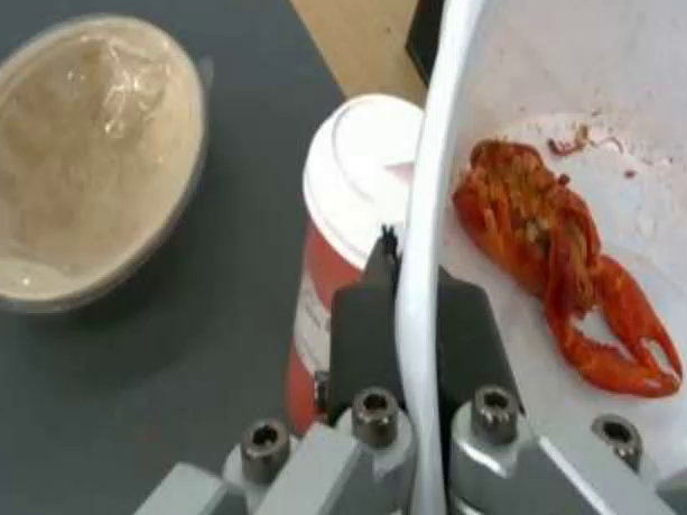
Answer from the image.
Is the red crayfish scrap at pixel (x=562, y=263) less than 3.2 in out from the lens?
nope
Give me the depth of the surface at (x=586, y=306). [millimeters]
I'd say 181 mm.
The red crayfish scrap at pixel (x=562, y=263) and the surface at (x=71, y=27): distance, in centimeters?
It comes to 41.2 cm.
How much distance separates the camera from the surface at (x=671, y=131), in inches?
It's roughly 7.6 in from the lens.
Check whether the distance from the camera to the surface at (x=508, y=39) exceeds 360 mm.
nope
